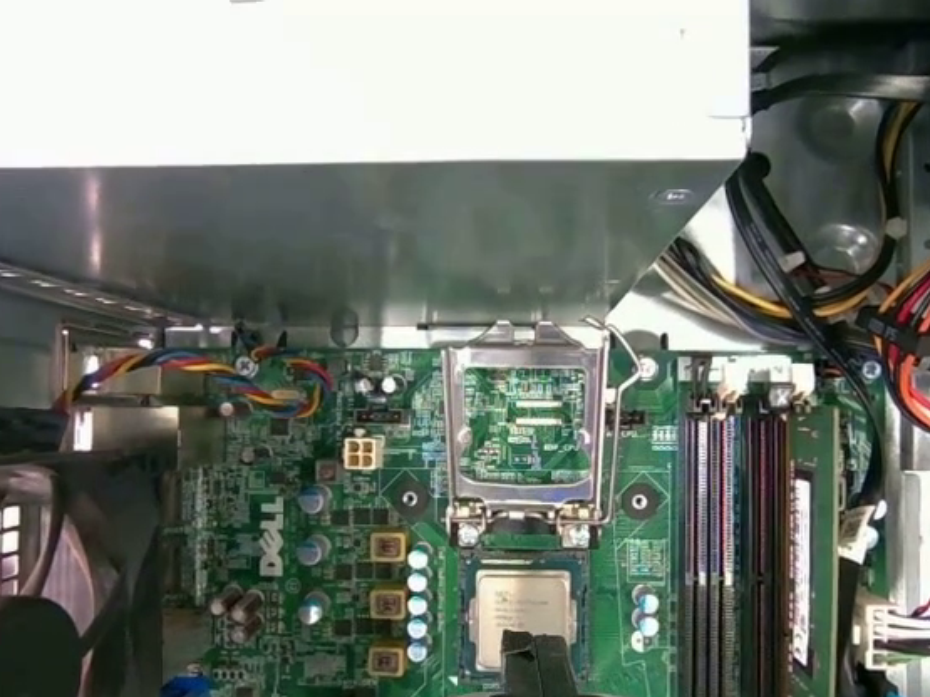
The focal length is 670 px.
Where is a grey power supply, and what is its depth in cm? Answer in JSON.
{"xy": [347, 158], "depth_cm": 7.9}
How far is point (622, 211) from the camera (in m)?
0.10
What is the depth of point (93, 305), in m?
0.18
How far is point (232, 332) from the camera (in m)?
0.23
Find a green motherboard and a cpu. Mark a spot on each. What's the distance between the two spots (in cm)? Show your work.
Green motherboard: at (299, 542), depth ≈ 22.1 cm
Cpu: at (521, 602), depth ≈ 21.2 cm
Difference across the image ≈ 7.6 cm
Depth difference = 22.1 - 21.2 = 0.9 cm
Straight-line distance = √(difference across the image² + depth difference²) = √(7.6² + 0.9²) = 7.7 cm
